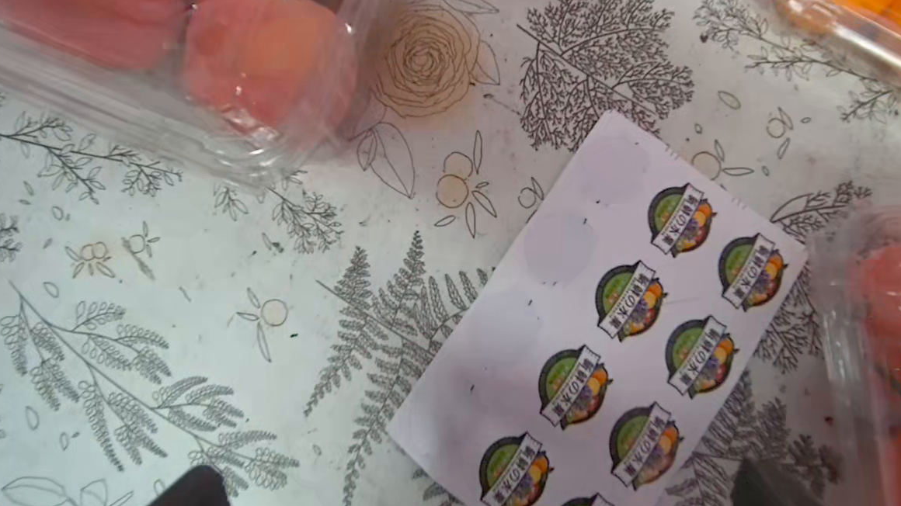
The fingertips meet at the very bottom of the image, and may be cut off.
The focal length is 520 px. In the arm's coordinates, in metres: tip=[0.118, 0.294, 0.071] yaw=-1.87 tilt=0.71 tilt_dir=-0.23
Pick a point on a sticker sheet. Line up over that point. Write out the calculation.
Sticker sheet: at (573, 389)
Going straight down, the gripper lands at: (493, 438)
Gap right in the picture ≈ 0.024 m
Gap up in the picture ≈ 0.014 m
Picture right, in the arm's axes = (cos(yaw), sin(yaw)) = (cos(-1.87), sin(-1.87)) = (-0.295, -0.956)
Picture up, in the arm's axes = (-sin(yaw), cos(yaw)) = (0.956, -0.295)
Move = gap right * picture right + gap up * picture up = 0.024 * (-0.295, -0.956) + 0.014 * (0.956, -0.295) = (0.006, -0.027) m
Target = tip + move = (0.118, 0.294) + (0.006, -0.027) = (0.124, 0.267) m
Length of the move = sqrt(0.006^2 + (-0.027)^2) = 0.028 m
Already lined up (within 0.02 m)? 0.028 >= 0.02, so no
